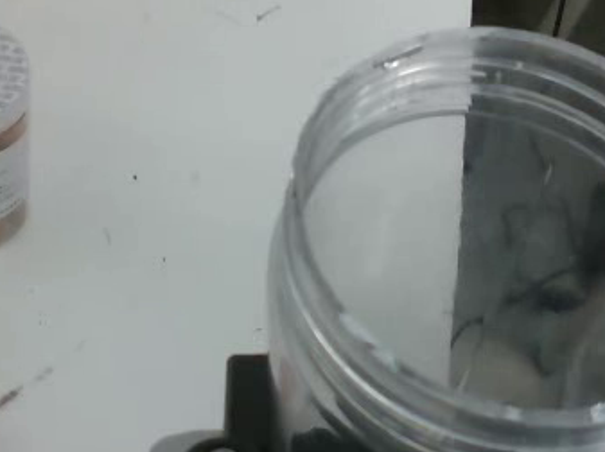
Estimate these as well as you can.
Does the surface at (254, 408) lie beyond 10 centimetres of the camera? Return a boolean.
true

